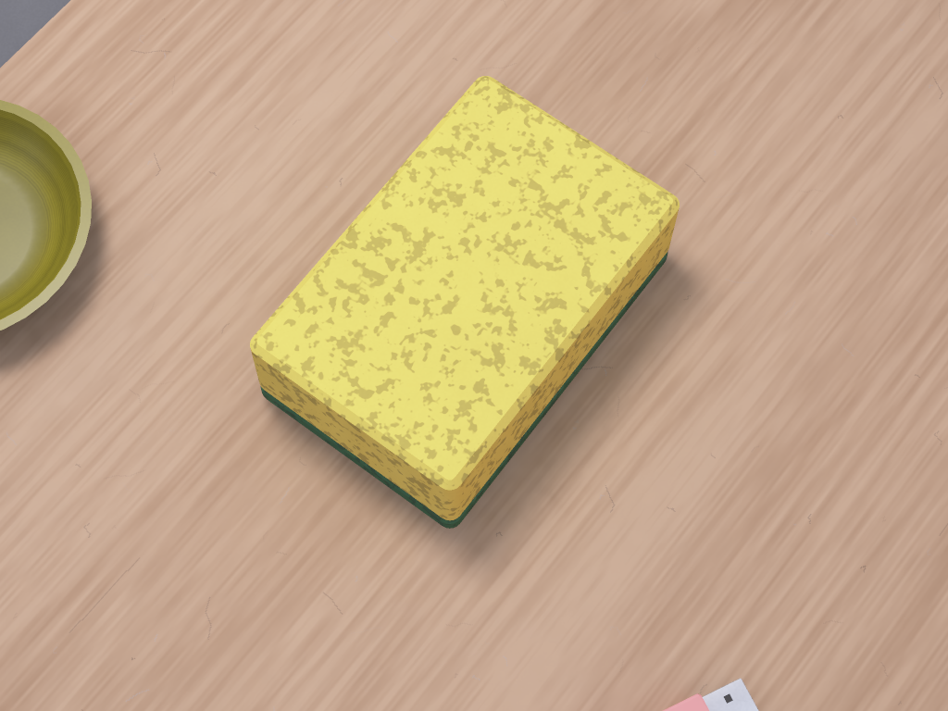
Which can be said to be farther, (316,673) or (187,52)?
(187,52)

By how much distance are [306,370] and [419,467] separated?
1.55 inches

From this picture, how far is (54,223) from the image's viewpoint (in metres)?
0.519

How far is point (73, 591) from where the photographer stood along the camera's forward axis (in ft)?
1.586

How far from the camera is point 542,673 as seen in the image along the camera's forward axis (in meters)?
0.476

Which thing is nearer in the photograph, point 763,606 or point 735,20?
point 763,606

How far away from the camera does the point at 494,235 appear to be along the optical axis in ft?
1.595

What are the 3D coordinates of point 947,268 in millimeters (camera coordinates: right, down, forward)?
(136, -25, 523)

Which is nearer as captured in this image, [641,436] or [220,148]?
[641,436]

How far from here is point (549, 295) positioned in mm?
480

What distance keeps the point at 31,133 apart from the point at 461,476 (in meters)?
0.167

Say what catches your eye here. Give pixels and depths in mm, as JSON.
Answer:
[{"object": "sponge", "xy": [465, 299], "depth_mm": 479}]

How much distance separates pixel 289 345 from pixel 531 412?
0.067m

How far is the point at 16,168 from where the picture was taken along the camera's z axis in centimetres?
52.7

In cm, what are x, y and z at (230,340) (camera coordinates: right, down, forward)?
(-6.8, -0.4, 51.2)

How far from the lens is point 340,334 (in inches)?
18.68

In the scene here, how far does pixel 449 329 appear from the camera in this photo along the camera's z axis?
47.5 cm

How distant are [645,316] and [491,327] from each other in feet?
0.197
